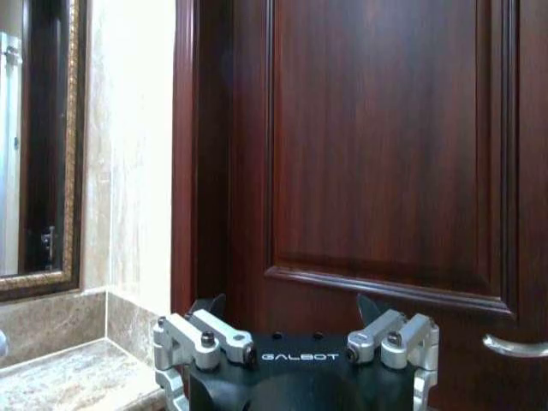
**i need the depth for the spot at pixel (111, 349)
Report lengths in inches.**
30.8in, roughly.

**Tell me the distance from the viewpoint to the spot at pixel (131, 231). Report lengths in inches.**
Around 31.7in.

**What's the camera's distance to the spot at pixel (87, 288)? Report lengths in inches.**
Somewhere near 32.8in.

